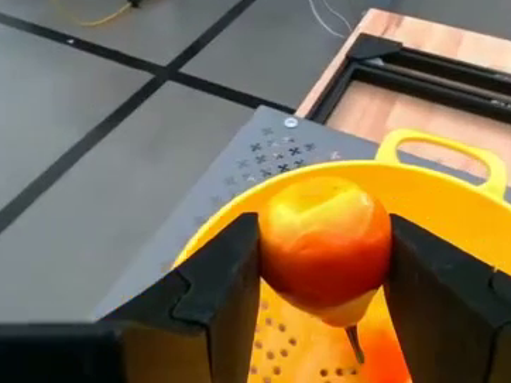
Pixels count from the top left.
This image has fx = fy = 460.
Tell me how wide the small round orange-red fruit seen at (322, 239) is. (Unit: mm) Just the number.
28
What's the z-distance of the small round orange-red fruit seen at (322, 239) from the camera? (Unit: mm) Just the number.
86
